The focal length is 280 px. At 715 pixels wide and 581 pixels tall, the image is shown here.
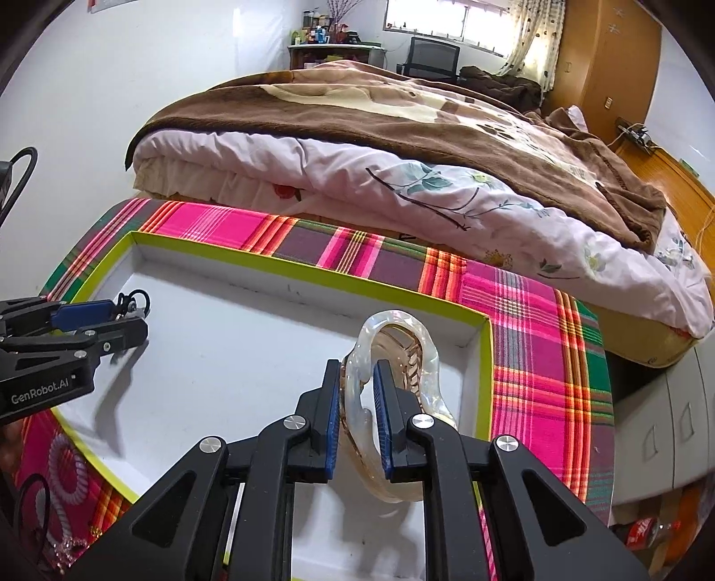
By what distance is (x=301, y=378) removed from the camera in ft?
0.484

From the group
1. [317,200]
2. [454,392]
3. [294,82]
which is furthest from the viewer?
[294,82]

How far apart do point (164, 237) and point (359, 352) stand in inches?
6.64

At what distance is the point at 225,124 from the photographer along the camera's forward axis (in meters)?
0.474

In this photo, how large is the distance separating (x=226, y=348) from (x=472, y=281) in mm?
184

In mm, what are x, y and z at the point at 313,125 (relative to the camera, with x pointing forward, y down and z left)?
(491, -367, 89)

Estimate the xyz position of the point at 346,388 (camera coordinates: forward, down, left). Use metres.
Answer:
(0.107, 0.035, 0.003)

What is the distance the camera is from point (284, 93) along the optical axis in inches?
23.85

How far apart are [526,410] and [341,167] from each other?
1.430 ft

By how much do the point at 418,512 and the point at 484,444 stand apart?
0.075 m

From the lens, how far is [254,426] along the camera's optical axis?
0.128 metres

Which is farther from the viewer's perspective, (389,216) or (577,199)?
(577,199)

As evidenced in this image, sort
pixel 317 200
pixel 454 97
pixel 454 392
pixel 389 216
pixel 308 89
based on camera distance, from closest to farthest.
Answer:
pixel 454 392 < pixel 389 216 < pixel 317 200 < pixel 308 89 < pixel 454 97

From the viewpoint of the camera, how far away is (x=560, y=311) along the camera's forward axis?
19.4cm

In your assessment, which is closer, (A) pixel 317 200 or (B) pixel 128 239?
(B) pixel 128 239

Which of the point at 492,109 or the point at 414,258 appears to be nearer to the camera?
the point at 414,258

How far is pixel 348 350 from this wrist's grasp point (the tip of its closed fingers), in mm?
32

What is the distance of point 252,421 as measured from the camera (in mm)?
129

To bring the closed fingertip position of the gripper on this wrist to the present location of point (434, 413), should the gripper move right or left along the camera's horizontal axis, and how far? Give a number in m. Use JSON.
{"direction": "right", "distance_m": 0.032}

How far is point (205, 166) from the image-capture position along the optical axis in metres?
0.490

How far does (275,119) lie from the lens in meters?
0.515

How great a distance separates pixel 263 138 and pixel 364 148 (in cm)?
20.7

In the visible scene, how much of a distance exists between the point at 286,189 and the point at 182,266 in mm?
371

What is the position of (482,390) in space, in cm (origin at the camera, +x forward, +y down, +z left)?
(12.3, 4.5, -6.4)

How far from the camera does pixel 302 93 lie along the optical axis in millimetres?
629

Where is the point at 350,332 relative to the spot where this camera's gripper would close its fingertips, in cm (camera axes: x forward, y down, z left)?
(3.7, -1.7, 0.4)

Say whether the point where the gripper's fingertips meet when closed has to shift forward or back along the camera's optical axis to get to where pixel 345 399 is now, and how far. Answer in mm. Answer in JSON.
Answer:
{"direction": "back", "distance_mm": 24}
